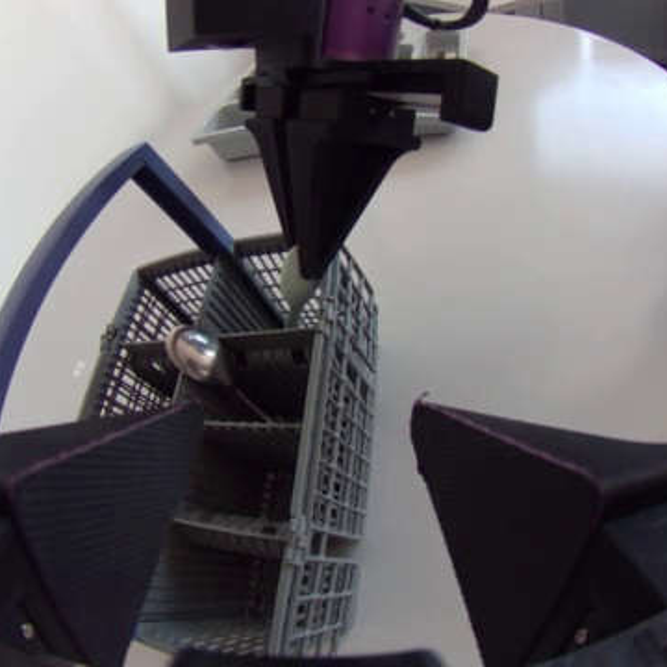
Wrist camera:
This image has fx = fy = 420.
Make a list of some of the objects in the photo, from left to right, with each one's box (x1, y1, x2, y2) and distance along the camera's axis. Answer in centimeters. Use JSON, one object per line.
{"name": "gray plastic cutlery basket", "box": [82, 235, 376, 656], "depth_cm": 23.5}
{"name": "metal spoon", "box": [165, 326, 274, 422], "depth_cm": 21.1}
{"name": "gray plastic tray", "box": [191, 26, 467, 161], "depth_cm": 50.6}

